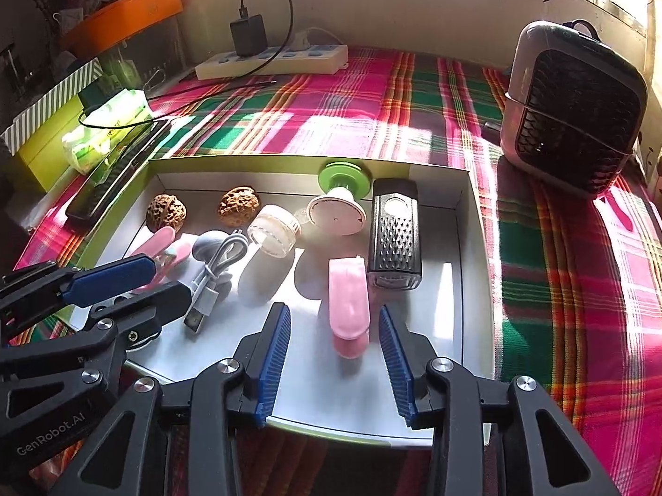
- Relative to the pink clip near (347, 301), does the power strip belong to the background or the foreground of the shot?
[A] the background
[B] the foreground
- A
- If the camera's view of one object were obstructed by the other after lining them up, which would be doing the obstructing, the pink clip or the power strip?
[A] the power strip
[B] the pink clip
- B
